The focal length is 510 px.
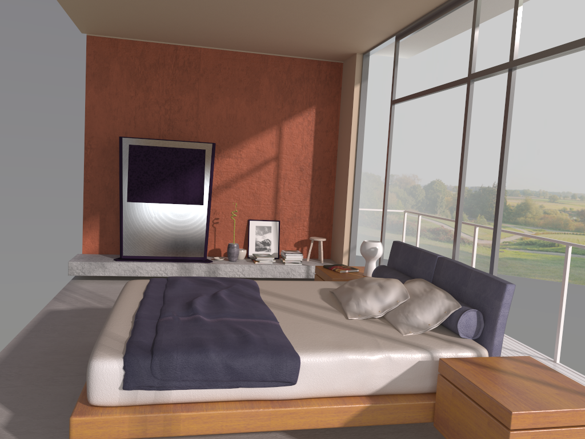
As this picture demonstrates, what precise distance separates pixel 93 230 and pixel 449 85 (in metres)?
4.87

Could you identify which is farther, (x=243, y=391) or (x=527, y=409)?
(x=243, y=391)

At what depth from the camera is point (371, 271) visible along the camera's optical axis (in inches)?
192

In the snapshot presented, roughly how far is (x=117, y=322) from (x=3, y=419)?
2.75 ft

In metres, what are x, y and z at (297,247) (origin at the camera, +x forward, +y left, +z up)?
(7.47, -0.08, -0.41)

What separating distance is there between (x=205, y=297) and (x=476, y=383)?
188 centimetres

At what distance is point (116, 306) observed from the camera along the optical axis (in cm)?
339

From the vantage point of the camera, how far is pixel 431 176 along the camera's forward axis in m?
23.1

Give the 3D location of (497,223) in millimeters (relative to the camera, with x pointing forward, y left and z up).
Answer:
(3853, -1558, -33)

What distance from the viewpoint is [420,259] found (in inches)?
160

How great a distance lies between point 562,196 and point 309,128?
56.3 feet

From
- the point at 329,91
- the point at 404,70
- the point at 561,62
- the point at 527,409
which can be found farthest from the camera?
the point at 404,70

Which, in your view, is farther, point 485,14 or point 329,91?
point 329,91

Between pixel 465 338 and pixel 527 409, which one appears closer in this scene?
pixel 527 409

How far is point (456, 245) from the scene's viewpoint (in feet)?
14.3

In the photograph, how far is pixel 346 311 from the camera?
11.4ft

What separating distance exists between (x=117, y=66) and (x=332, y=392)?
5.54 m

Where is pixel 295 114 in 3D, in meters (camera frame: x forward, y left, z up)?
(7.25, -0.04, 1.51)

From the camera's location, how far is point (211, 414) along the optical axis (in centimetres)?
255

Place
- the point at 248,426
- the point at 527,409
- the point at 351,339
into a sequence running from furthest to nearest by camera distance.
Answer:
the point at 351,339
the point at 248,426
the point at 527,409

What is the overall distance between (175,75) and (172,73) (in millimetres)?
53

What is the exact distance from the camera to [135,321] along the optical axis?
3.03m

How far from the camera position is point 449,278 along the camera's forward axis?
3601mm
